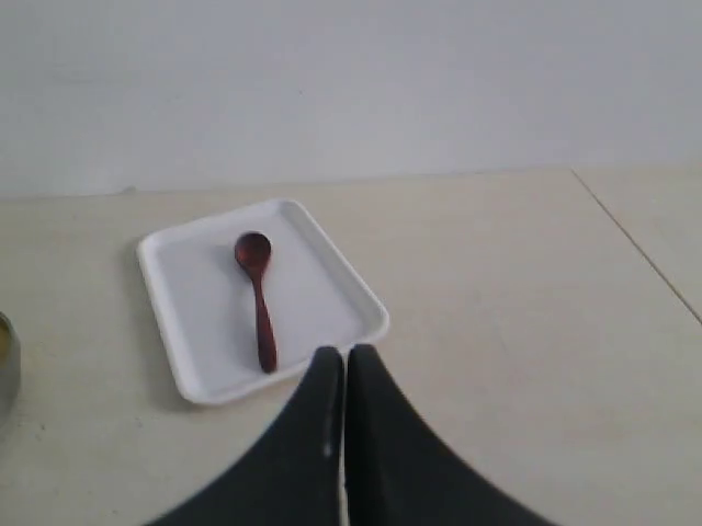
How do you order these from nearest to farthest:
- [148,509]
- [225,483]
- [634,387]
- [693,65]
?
[225,483] → [148,509] → [634,387] → [693,65]

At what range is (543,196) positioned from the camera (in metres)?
0.702

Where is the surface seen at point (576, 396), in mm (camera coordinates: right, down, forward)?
(187, 129, 448)

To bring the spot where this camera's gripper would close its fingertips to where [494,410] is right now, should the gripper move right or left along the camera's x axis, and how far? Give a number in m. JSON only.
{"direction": "right", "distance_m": 0.118}

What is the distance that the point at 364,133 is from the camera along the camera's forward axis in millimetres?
694

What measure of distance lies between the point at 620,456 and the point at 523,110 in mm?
436

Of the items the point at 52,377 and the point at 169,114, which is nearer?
the point at 52,377

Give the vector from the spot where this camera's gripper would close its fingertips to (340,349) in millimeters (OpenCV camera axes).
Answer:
(-7, 65, 356)

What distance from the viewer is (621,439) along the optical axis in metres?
0.415

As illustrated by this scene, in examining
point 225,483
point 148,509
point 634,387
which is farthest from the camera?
point 634,387

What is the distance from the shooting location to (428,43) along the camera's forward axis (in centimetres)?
62.8

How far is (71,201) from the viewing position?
2.339 feet

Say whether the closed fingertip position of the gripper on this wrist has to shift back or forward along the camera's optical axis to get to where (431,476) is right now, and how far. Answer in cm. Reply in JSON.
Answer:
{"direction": "back", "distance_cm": 5.0}

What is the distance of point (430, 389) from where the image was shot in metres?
0.455

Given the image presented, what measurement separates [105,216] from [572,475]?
0.582m

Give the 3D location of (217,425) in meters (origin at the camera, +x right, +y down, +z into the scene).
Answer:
(-0.104, 0.147, 0.430)

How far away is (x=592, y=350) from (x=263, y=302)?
30.7 cm

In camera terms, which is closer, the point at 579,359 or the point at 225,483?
the point at 225,483

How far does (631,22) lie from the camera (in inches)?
24.91

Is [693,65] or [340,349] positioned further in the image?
[693,65]

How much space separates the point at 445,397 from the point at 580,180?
426 millimetres

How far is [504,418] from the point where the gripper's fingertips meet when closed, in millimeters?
353

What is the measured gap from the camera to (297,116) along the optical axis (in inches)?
26.46

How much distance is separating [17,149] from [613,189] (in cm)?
75.8

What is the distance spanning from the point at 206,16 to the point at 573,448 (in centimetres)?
54.5

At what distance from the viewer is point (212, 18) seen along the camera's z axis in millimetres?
594

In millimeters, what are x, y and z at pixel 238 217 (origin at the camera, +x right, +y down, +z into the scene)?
(-135, -27, 662)
